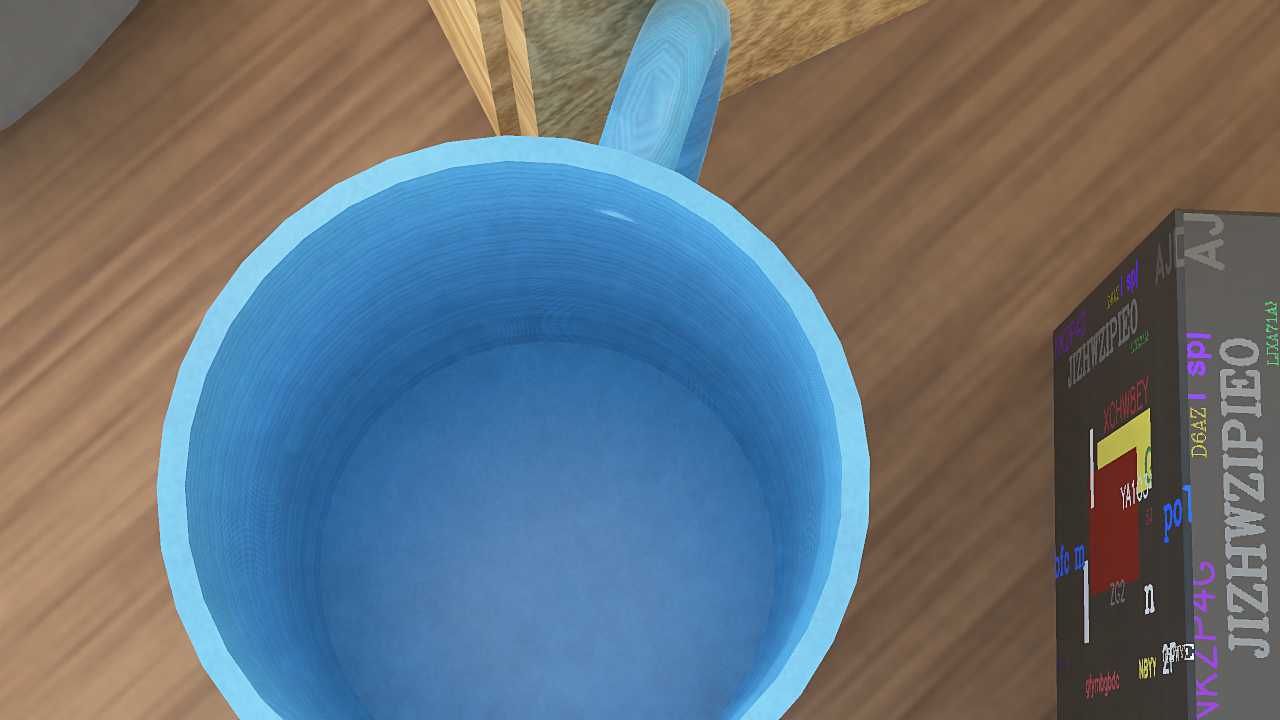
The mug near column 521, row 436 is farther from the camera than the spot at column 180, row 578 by 3.7 in.
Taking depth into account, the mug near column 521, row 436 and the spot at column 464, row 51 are 2.4 in apart.
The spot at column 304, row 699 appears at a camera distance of 8.7 in.
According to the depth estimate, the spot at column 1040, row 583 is 11.3 in from the camera.
